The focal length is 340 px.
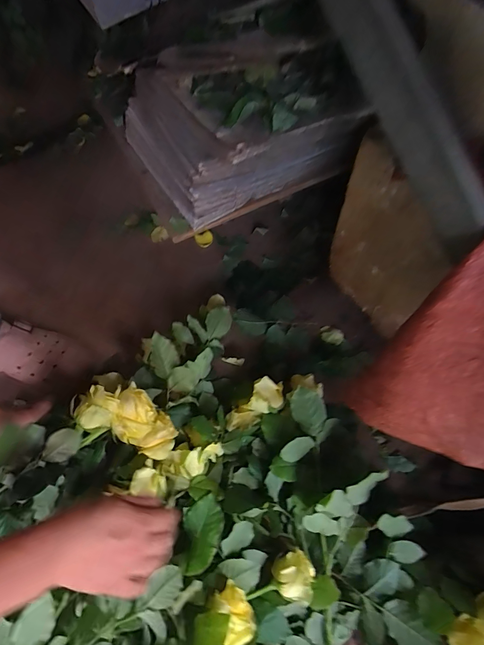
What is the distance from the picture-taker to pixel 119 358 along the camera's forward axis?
0.59 m

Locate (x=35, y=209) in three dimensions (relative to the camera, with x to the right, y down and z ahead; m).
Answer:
(-0.476, -0.260, 0.780)

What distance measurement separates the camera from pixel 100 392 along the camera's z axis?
1.306 feet

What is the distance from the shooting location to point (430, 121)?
0.25 metres

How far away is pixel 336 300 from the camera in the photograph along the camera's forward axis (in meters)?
0.62

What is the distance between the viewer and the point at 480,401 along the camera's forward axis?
0.27 metres

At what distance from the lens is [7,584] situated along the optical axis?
22.6cm

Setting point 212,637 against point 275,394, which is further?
point 275,394

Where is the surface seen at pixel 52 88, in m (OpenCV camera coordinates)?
(-0.694, -0.860, 1.243)

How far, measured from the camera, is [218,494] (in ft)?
1.45

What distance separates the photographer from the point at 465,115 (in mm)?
267

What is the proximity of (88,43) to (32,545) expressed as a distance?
0.87 m

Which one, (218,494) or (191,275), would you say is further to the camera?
(191,275)

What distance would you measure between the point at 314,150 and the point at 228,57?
15.1 centimetres

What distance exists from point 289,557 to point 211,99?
54.8 cm

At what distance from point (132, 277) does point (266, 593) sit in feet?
1.81

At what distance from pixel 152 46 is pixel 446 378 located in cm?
64.1

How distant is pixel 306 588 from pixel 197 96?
0.58 metres

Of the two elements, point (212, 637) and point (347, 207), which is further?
point (347, 207)

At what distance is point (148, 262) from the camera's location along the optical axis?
2.284ft

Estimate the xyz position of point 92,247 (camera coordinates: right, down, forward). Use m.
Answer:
(-0.316, -0.158, 0.714)

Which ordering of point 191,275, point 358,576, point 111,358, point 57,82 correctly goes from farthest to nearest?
1. point 57,82
2. point 191,275
3. point 111,358
4. point 358,576

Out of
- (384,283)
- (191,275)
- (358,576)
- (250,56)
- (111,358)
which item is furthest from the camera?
(191,275)
